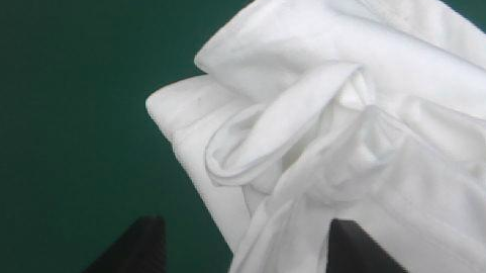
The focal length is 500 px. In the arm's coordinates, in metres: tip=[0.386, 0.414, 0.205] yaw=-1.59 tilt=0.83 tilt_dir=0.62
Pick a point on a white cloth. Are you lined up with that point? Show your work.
White cloth: pixel (355, 100)
Going straight down, the gripper lands at: (387, 260)
Error right in the image ≈ 0.001 m
Error up in the image ≈ 0.062 m
Image right, in the arm's axes = (cos(yaw), sin(yaw)) = (cos(-1.59), sin(-1.59)) = (-0.019, -1.000)
Image up, in the arm's axes = (-sin(yaw), cos(yaw)) = (1.000, -0.019)
Move = error right * image right + error up * image up = 0.001 * (-0.019, -1.000) + 0.062 * (1.000, -0.019) = (0.062, -0.002) m
Goal = tip + move = (0.386, 0.414) + (0.062, -0.002) = (0.448, 0.412) m
Length of the move = sqrt(0.062^2 + (-0.002)^2) = 0.062 m
Lined up (within 0.02 m)? 0.062 >= 0.02, so no
